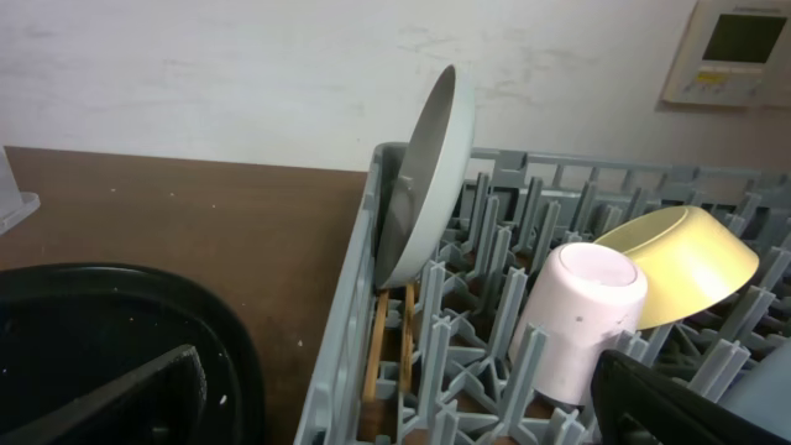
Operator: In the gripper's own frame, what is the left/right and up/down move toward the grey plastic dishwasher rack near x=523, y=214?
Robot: Right 14.5 centimeters, down 10.9 centimeters
